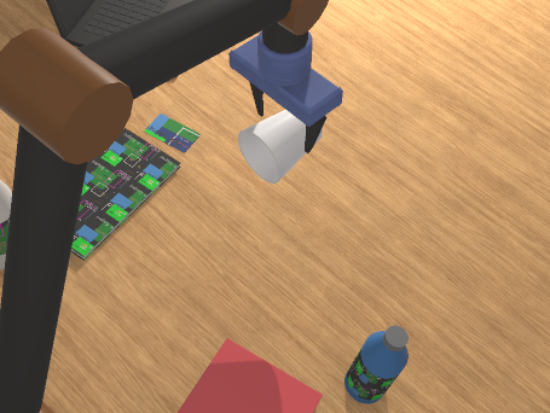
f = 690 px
1. Give the depth of the surface at [525, 368] relative to the camera.
About 106.0 centimeters.
2. Distance between the surface at [349, 389] and the surface at [19, 239] please
About 56.6 centimeters.
3. Depth check: which is nearer the camera, the surface at [349, 389] or the surface at [261, 58]?
The surface at [261, 58].
4. How far off is the surface at [19, 239] from whoever took this picture?
About 57.7 centimeters.
5. Which has the larger distance to the camera, the surface at [236, 383] or the surface at [326, 126]?
The surface at [326, 126].
6. I'm wondering how far the surface at [236, 383] is from the surface at [326, 126].
About 55.6 centimeters.
